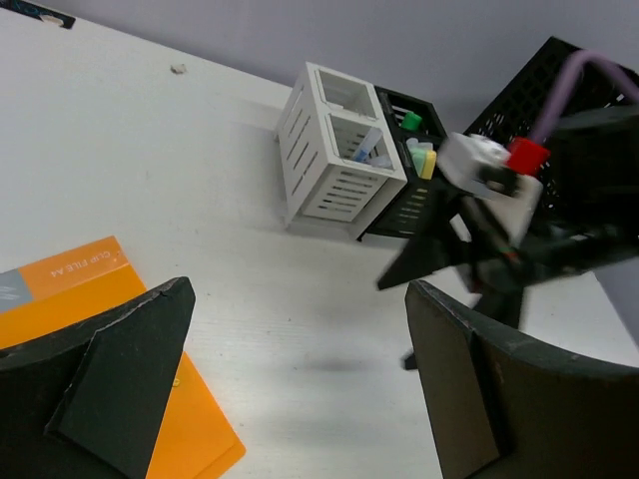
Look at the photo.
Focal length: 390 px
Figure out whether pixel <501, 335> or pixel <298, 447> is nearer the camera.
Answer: pixel <501, 335>
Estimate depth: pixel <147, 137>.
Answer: approximately 0.510 metres
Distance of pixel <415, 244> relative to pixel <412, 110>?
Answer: approximately 0.315 metres
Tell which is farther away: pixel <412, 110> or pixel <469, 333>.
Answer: pixel <412, 110>
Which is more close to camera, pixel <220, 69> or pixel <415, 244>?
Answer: pixel <415, 244>
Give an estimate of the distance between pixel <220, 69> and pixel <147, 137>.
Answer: approximately 0.220 metres
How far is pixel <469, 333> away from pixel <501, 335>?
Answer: approximately 0.007 metres
